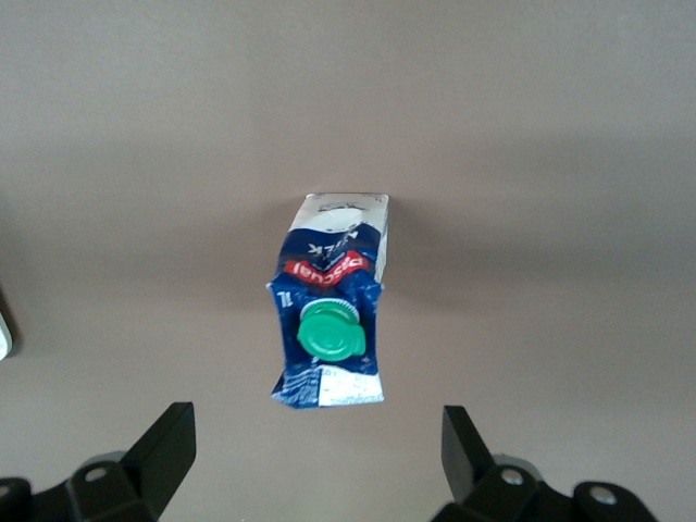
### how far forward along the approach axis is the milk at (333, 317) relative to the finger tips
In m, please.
0.046 meters from the fingertips.

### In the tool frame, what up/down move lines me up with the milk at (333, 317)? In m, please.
It's 0.028 meters up in the gripper's frame.

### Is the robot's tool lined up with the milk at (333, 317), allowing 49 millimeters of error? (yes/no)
Yes.

